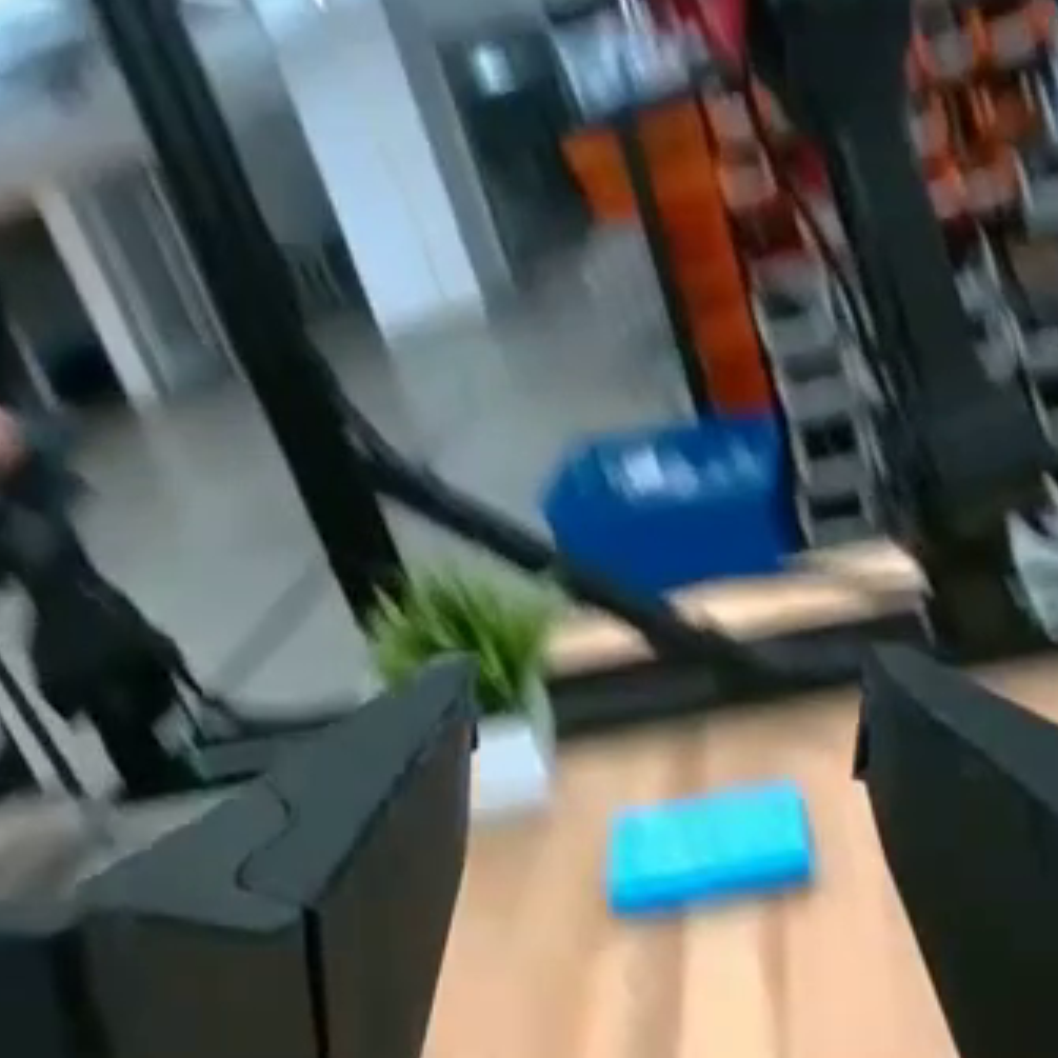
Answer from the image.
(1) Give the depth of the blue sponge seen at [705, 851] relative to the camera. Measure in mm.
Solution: 521 millimetres
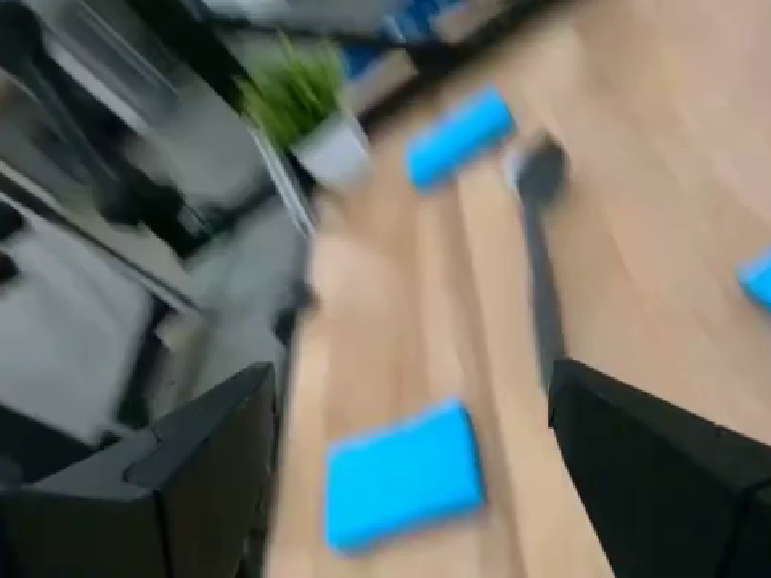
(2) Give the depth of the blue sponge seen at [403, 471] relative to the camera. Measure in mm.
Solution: 305 millimetres
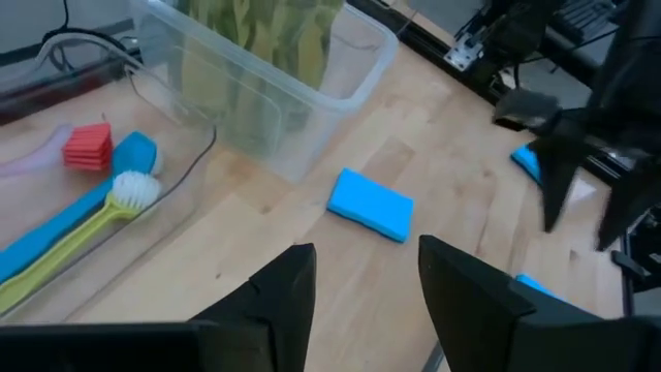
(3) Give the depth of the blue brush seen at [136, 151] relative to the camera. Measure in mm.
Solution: 322 millimetres
